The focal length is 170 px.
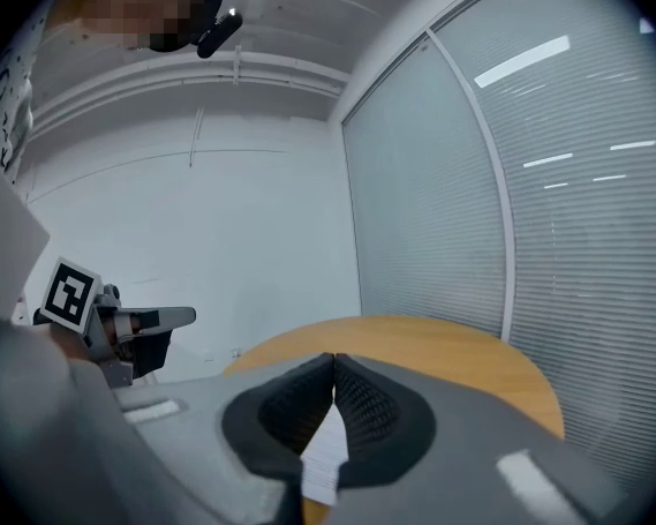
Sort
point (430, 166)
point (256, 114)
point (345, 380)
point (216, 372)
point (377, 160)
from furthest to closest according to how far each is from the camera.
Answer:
point (256, 114) > point (216, 372) > point (377, 160) > point (430, 166) > point (345, 380)

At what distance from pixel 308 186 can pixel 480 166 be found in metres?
1.414

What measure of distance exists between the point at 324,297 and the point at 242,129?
185.9 centimetres

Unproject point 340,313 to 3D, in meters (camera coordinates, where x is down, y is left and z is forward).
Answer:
(0.496, -0.122, 1.652)

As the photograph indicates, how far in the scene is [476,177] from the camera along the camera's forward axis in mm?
569

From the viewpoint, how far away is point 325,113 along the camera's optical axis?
5.688 feet

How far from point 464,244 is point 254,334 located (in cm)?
163.1

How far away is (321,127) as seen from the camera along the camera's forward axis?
5.646ft

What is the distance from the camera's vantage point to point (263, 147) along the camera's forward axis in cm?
148.8

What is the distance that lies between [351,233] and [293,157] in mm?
974

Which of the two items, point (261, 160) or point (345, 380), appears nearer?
point (345, 380)

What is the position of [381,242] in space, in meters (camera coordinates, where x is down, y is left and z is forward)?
(-0.142, -0.378, 1.206)

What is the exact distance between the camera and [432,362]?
0.434 meters

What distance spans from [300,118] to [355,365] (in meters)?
2.315

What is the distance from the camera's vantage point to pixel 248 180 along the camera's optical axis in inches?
56.45

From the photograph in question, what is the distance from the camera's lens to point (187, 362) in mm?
1168

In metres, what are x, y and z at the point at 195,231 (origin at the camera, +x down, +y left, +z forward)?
(-0.265, 1.107, 1.259)

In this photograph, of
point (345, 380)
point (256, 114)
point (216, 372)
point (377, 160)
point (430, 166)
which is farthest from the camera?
point (256, 114)

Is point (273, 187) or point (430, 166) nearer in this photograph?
point (430, 166)

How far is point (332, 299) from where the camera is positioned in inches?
65.34

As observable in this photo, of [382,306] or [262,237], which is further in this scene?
[262,237]

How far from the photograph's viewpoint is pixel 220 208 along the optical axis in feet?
4.405

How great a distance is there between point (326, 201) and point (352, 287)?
0.883 metres
